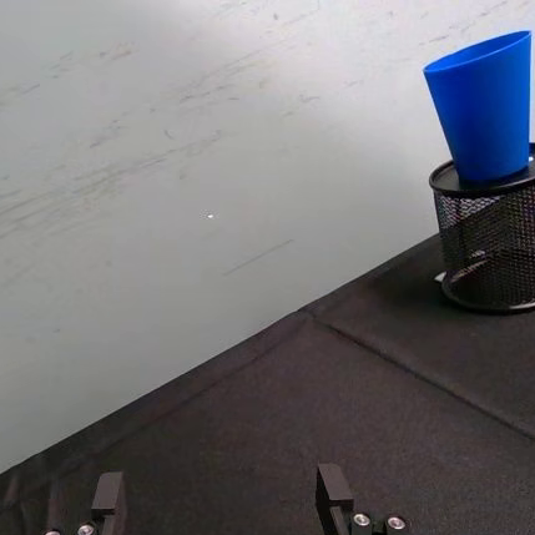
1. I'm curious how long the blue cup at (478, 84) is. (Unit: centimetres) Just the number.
9.4
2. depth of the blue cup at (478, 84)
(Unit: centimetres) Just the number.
30.4
